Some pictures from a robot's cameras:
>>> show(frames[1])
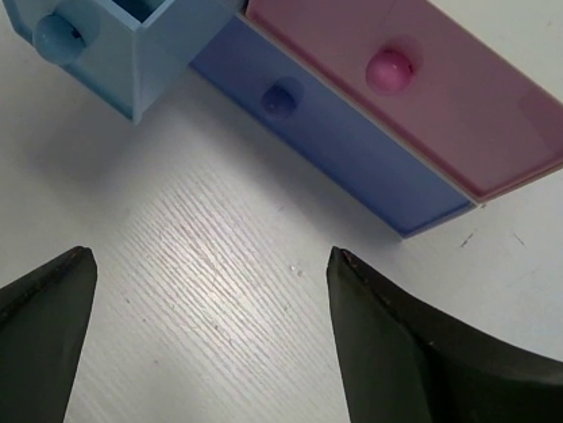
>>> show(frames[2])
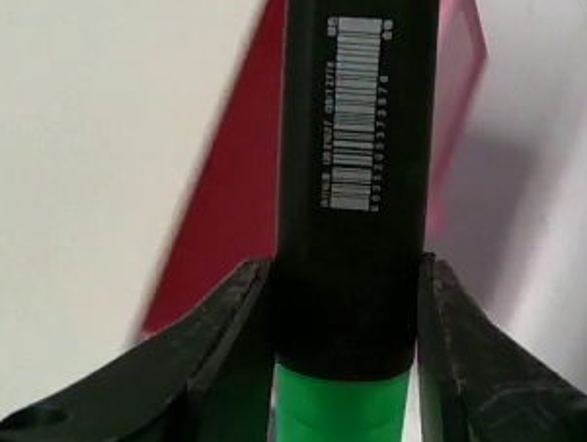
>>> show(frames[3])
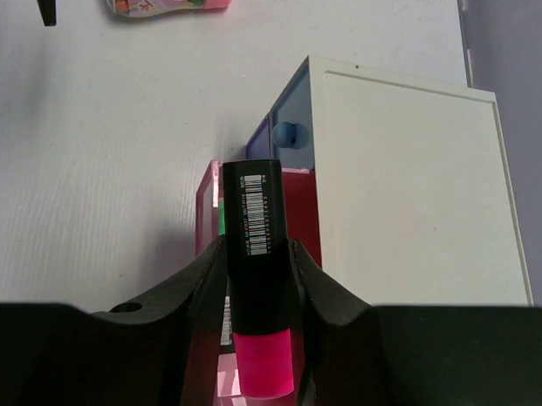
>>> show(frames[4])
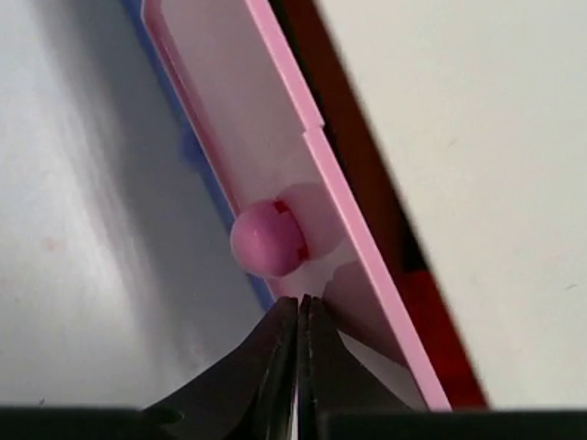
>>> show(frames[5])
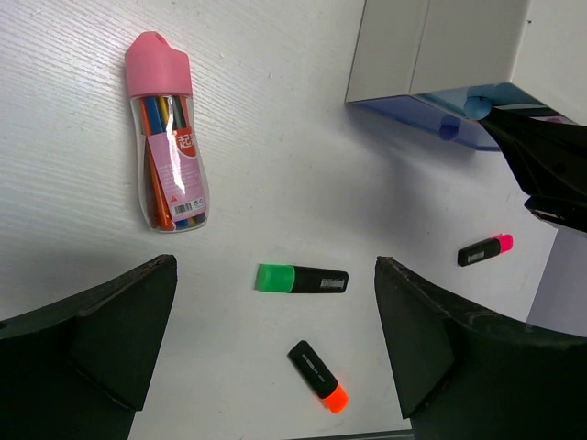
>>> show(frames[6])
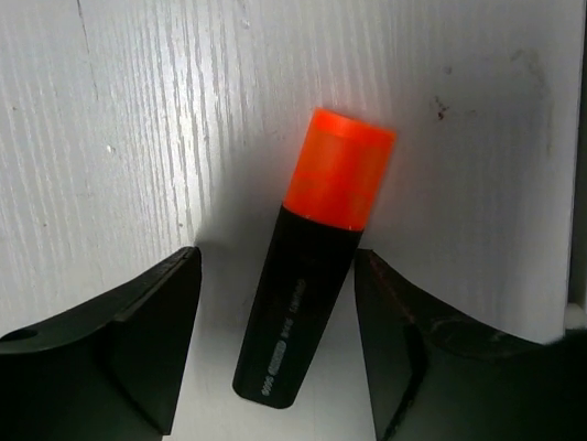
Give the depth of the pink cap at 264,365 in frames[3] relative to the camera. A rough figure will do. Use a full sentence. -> By my estimate, the pink cap at 264,365 in frames[3] is 14 cm from the camera.
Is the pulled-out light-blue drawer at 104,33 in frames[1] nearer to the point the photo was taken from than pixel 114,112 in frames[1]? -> Yes
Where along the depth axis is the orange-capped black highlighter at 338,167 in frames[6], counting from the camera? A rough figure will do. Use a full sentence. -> The depth at the orange-capped black highlighter at 338,167 in frames[6] is 13 cm.
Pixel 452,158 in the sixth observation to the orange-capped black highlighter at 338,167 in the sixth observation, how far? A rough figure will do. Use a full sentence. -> The straight-line distance between pixel 452,158 in the sixth observation and the orange-capped black highlighter at 338,167 in the sixth observation is 4 cm.
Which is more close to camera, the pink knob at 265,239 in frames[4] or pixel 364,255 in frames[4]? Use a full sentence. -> Of pixel 364,255 in frames[4] and the pink knob at 265,239 in frames[4], the one nearer the lens is pixel 364,255 in frames[4].
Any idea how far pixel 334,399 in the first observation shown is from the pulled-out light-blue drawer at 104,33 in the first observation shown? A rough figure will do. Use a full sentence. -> Between pixel 334,399 in the first observation shown and the pulled-out light-blue drawer at 104,33 in the first observation shown, the distance is 23 cm.
